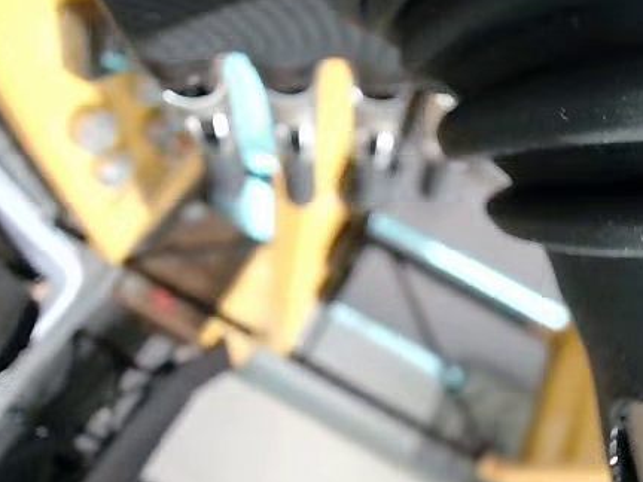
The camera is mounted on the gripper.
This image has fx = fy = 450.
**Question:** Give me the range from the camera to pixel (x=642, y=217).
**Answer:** 5.4 centimetres, roughly.

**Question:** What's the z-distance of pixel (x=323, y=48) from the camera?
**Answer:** The depth is 9.9 centimetres.

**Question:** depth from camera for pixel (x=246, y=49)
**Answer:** Its depth is about 10.0 centimetres.

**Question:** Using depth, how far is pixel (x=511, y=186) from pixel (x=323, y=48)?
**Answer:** It comes to 5.1 centimetres.

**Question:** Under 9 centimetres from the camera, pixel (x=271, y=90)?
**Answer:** Nope

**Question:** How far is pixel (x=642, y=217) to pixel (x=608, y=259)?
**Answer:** Looks like 1.0 centimetres.

